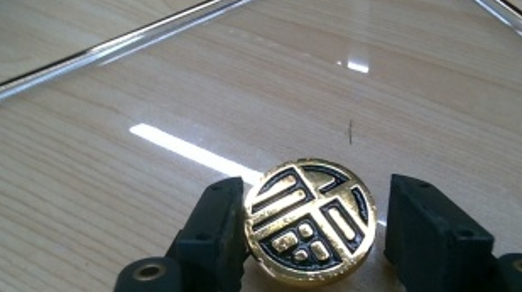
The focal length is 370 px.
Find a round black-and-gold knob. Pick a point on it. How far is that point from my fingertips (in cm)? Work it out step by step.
Where the fingertips would meet: pixel (313, 200), depth ≈ 11.2 cm
Round black-and-gold knob: pixel (311, 221), depth ≈ 8.2 cm
Ahead = object depth - fingertip depth = 8.2 - 11.2 = -3.0 cm
Right of the fingertips ≈ -0.3 cm
Down from the fingertips ≈ 0.3 cm
Straight-line distance = sqrt(ahead^2 + right^2 + down^2) = sqrt((-3.0)^2 + (-0.3)^2 + 0.3^2) = 3.0 cm
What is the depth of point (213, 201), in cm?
8.4
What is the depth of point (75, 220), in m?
0.126
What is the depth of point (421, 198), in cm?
8.1
